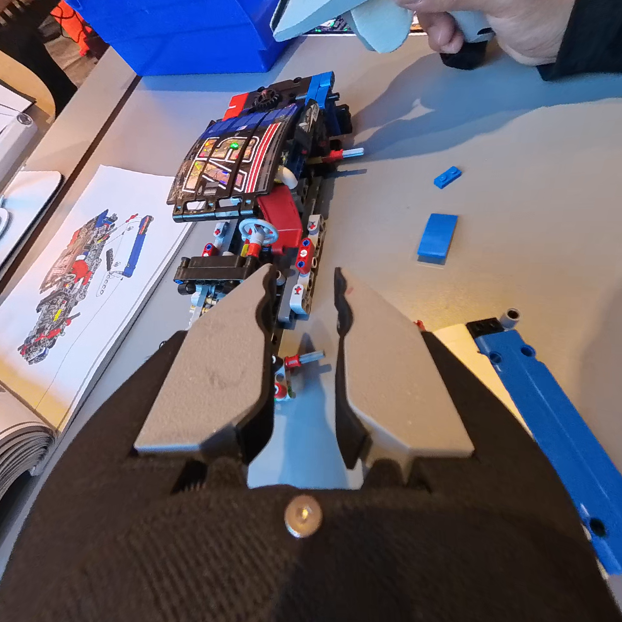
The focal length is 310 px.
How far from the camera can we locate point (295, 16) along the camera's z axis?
17.3 cm

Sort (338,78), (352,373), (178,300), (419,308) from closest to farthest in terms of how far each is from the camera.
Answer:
(352,373) → (419,308) → (178,300) → (338,78)

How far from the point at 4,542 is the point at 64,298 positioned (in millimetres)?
189

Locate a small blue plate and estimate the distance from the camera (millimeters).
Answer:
[448,177], 205 millimeters

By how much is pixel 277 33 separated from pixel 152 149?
246 millimetres

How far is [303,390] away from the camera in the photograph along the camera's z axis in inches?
7.40

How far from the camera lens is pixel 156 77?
436 mm

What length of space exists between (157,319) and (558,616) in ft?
0.861

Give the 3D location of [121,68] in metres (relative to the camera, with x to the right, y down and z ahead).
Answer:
(-0.315, -0.403, 0.496)

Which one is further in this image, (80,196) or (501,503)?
(80,196)

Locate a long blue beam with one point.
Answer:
[562, 441]

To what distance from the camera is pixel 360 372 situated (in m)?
0.082

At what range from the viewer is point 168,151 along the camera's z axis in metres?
0.344

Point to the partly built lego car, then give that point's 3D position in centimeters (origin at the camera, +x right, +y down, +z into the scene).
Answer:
[224, 168], at (-5.1, -8.5, 18.1)

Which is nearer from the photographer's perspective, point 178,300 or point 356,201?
point 356,201

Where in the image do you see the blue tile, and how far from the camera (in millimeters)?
(438, 234), 188 millimeters

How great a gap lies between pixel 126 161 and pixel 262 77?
19.2 cm

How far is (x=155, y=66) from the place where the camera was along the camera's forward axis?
1.359 feet

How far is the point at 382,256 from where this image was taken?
204 mm

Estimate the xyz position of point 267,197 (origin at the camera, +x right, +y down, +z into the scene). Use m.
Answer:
(-0.027, -0.072, 0.192)

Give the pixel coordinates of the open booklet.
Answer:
(88,269)

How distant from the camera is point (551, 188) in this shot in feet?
0.600
